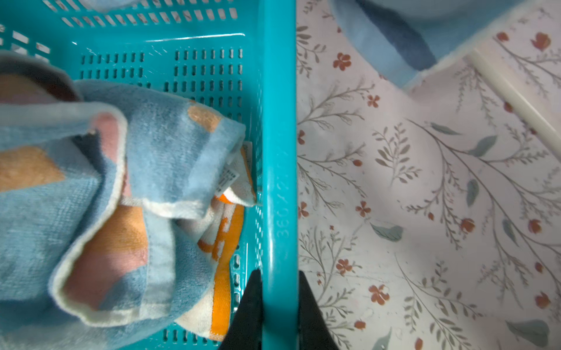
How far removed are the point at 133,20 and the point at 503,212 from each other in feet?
1.150

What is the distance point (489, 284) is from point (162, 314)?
0.816 feet

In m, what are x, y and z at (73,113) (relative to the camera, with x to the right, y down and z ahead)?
(-0.098, -0.026, 0.094)

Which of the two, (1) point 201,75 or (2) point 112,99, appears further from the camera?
(1) point 201,75

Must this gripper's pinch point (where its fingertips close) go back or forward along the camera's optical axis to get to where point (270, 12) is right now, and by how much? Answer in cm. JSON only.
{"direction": "back", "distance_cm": 1.7}

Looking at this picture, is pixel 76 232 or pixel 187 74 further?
pixel 187 74

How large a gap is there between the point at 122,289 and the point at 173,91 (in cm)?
14.6

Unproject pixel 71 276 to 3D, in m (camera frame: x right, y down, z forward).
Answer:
(-0.107, 0.051, 0.101)

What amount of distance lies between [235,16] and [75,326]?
8.47 inches

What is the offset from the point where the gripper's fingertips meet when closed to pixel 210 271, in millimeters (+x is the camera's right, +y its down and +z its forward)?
(-46, 11, 34)

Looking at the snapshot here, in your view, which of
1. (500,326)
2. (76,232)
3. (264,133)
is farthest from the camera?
(500,326)

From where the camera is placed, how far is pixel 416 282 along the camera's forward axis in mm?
168

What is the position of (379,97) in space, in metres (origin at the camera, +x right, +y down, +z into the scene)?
(0.094, -0.064, 0.181)

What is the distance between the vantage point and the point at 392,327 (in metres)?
0.166

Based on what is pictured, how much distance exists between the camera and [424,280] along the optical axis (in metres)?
0.167

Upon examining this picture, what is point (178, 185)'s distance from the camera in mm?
103

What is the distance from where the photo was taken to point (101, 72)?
7.17 inches

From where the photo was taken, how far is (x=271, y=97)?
0.247 feet

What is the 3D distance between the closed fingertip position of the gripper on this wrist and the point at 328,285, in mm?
97

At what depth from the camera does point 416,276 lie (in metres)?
0.168

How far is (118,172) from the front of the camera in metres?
0.105

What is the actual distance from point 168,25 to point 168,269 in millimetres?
182

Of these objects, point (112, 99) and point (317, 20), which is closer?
point (112, 99)

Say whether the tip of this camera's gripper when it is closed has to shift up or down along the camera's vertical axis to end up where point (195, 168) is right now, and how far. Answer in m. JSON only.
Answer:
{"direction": "up", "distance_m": 0.052}

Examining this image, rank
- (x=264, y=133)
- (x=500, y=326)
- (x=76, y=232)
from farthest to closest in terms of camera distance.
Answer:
(x=500, y=326) → (x=76, y=232) → (x=264, y=133)

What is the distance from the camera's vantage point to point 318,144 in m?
0.181

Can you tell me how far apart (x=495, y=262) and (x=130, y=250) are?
0.274 m
